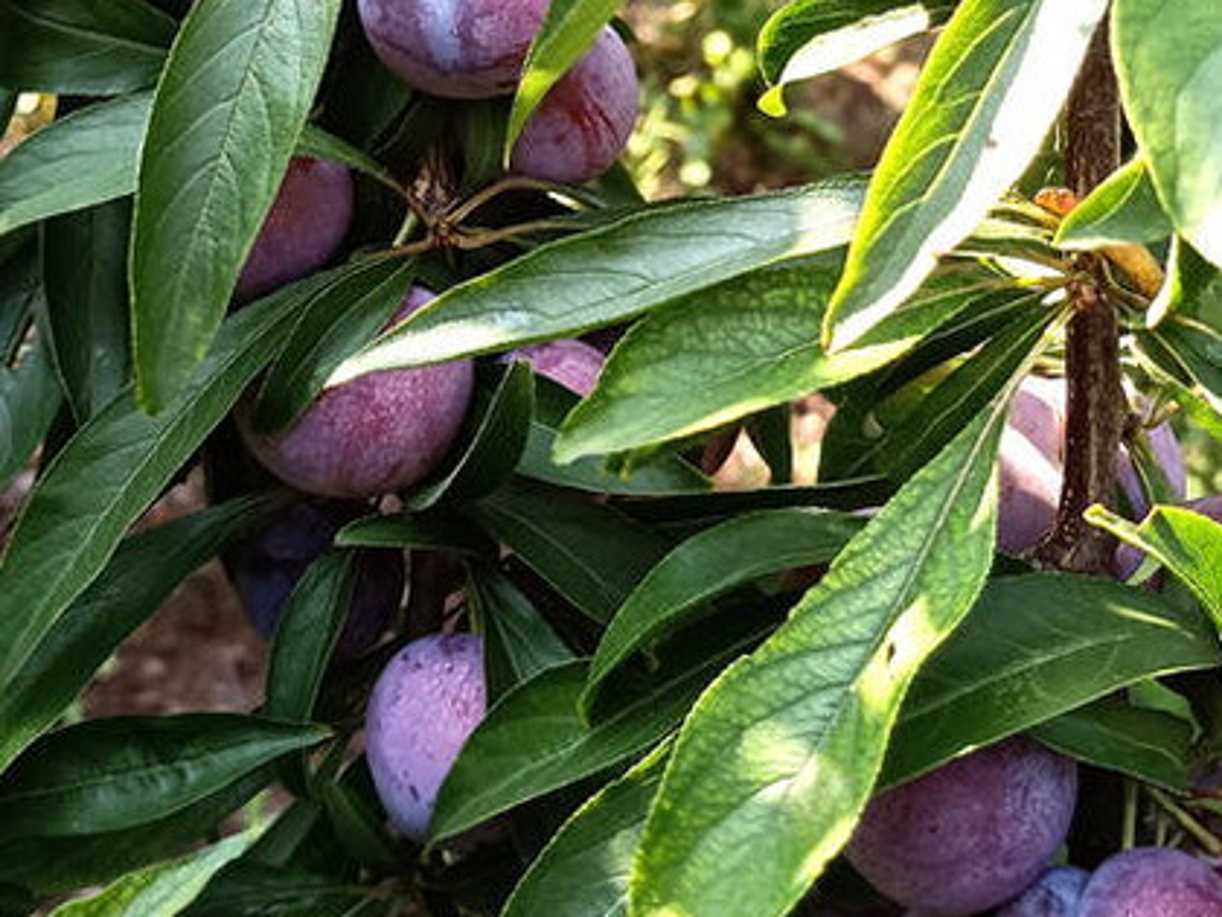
1. How far does the camera sit from point (723, 315)? A rough figure will do.
About 45 centimeters.
2. What is the direct line distance between the purple plum seen at (370, 429) and the green leaf with serrated edge seen at (807, 726)? A rough figure will do.
Around 14 centimeters, point to point.
3. Camera distance of point (231, 173)? A rough figure will do.
Its depth is about 46 centimeters.
